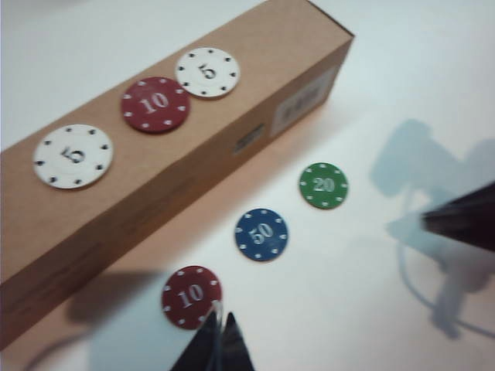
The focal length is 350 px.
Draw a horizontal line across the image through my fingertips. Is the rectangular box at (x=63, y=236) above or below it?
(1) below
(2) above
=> 2
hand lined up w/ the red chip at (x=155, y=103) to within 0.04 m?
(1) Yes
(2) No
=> 2
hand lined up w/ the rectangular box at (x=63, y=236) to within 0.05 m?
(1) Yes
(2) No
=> 2
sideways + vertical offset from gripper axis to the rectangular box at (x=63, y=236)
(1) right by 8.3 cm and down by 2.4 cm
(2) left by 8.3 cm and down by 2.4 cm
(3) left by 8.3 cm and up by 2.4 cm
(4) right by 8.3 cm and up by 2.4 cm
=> 2
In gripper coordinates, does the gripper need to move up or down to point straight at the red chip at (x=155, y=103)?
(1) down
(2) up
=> 2
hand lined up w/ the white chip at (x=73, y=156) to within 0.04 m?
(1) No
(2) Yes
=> 1
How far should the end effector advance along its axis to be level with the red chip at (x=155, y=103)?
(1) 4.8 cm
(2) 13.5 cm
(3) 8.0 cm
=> 2
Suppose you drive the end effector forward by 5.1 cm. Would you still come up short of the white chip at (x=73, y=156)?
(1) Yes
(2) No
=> 1
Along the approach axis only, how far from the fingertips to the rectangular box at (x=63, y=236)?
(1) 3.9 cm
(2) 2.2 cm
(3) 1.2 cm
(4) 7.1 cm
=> 4
